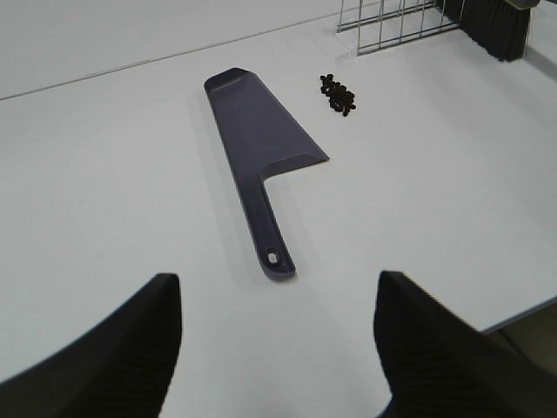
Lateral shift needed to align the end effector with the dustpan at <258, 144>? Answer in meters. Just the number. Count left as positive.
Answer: 0.018
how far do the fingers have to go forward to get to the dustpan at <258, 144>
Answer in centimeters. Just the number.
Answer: 42.2
